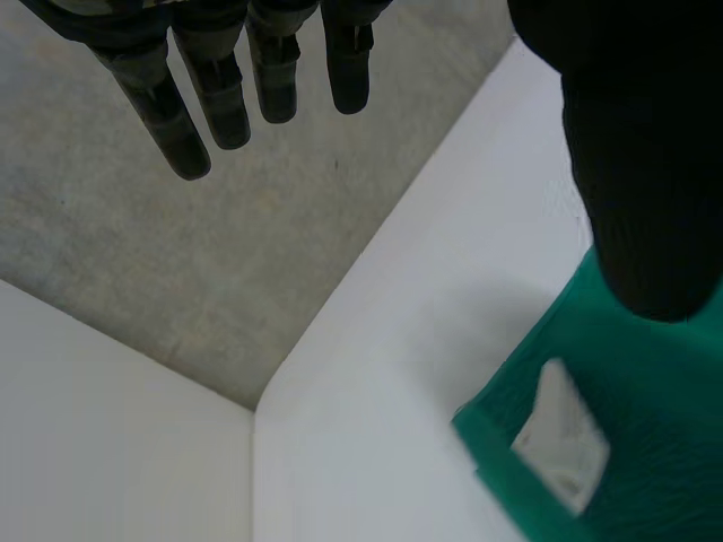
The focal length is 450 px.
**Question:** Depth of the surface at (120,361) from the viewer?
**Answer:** I'd estimate 54.2 cm.

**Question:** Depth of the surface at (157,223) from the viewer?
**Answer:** I'd estimate 56.7 cm.

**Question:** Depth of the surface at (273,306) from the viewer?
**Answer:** I'd estimate 62.5 cm.

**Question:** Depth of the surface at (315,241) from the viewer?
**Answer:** I'd estimate 61.7 cm.

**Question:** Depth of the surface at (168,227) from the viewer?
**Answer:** I'd estimate 57.1 cm.

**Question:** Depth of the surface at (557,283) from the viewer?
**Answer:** I'd estimate 27.1 cm.

